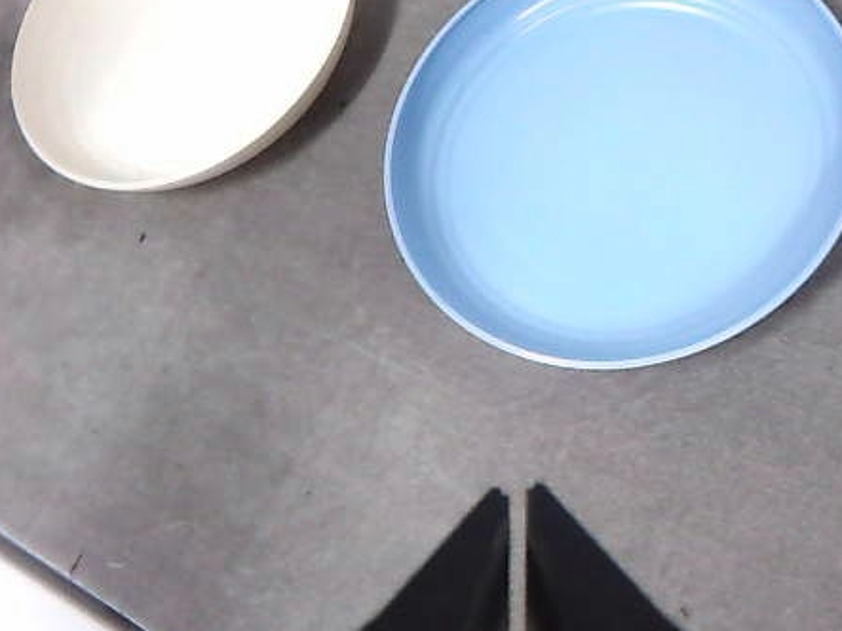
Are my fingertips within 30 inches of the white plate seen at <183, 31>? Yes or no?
Yes.
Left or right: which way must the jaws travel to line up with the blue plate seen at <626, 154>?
Right.
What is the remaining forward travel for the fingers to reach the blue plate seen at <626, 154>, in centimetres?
Around 26.8 centimetres.
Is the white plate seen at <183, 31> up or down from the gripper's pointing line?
Up.
